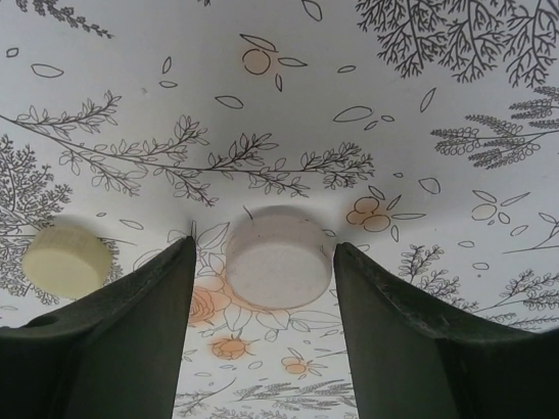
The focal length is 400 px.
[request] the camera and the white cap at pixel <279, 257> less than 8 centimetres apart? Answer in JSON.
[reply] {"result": false}
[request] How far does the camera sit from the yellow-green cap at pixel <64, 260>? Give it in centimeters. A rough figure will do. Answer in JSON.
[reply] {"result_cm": 14}
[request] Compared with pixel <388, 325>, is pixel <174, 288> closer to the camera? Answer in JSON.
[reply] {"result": false}
